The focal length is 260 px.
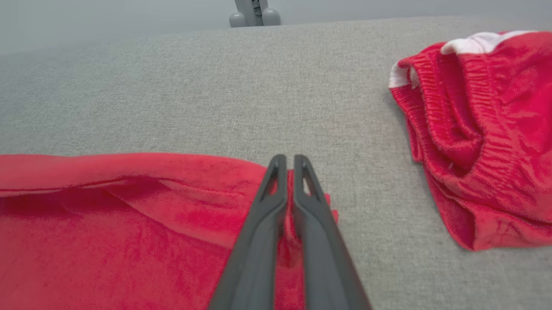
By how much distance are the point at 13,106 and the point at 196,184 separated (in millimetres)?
276

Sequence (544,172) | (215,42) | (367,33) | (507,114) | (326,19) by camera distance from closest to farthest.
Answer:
(544,172) < (507,114) < (367,33) < (215,42) < (326,19)

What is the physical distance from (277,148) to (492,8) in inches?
24.23

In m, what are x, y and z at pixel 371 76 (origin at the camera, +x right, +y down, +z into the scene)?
(0.082, -0.067, 0.215)

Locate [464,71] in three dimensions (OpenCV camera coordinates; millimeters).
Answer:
(109, -49, 140)

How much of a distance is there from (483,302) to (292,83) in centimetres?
19.2

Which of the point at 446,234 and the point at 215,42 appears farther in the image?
the point at 215,42

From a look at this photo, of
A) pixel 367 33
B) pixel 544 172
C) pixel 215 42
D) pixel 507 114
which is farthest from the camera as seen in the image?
pixel 215 42

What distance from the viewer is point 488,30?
0.245m

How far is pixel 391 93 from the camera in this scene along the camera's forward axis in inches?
7.83

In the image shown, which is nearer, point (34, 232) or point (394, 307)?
point (394, 307)

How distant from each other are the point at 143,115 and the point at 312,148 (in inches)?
5.99

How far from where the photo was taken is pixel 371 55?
0.234 metres

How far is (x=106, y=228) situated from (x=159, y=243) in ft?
0.129

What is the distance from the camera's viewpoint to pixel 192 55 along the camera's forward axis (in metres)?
0.285

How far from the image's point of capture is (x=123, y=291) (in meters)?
0.143

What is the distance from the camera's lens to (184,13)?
59.1 cm

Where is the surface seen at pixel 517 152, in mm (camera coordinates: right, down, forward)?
(112, -1, 110)

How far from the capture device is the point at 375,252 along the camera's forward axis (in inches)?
5.39

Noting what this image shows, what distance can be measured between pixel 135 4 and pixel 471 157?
711 mm

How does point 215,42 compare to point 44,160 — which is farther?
point 215,42

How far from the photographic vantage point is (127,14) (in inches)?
23.89

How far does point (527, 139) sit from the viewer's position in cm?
12.1
